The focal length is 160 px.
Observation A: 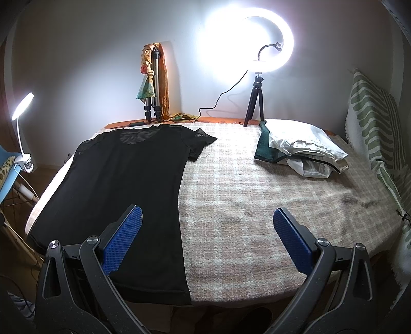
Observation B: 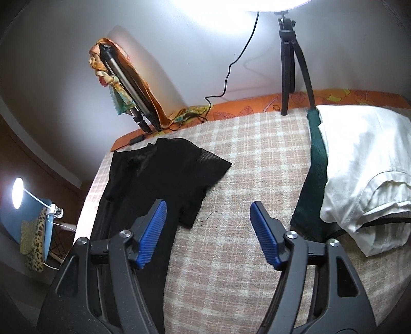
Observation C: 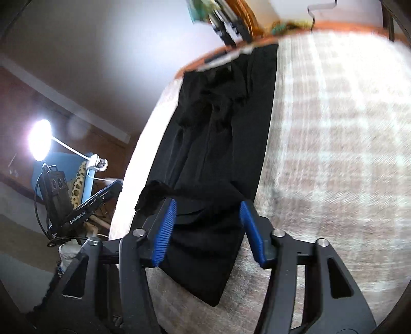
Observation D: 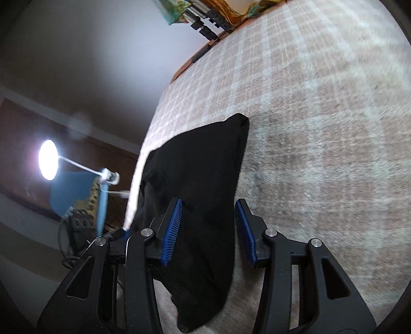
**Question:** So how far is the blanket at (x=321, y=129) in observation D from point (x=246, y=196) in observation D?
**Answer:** approx. 8.1cm

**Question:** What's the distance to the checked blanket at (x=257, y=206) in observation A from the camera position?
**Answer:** approx. 29.1cm

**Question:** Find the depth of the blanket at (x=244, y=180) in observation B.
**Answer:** approx. 25.7cm

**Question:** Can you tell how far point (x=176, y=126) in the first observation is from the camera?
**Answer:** approx. 57.5cm

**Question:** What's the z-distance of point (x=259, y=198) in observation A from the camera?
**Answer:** approx. 30.6cm

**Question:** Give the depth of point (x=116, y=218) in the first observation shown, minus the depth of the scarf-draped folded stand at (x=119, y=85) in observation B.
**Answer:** -8.3cm

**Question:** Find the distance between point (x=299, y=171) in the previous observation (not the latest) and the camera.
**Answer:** approx. 14.4cm

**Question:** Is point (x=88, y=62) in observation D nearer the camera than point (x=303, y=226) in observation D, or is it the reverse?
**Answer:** point (x=303, y=226) in observation D

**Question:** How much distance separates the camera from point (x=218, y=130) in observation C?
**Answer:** approx. 22.5cm

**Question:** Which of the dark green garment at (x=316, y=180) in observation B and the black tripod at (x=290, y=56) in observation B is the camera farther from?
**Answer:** the black tripod

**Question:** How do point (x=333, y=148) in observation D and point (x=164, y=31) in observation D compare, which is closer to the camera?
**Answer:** point (x=333, y=148) in observation D

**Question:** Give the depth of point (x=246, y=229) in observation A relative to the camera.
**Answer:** approx. 24.9cm

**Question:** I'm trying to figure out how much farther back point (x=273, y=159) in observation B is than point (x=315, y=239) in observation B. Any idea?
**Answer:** approx. 12.0cm

